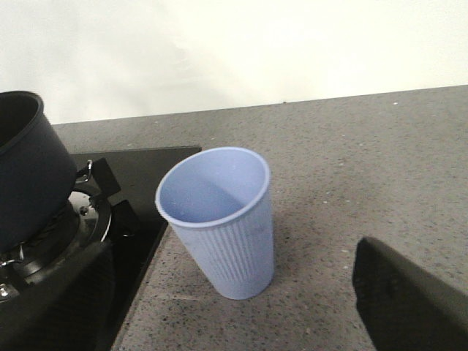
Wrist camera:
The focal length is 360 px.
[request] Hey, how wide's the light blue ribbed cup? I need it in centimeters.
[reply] 7.1
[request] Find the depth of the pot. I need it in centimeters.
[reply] 30.8
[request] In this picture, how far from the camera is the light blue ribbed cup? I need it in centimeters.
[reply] 29.9
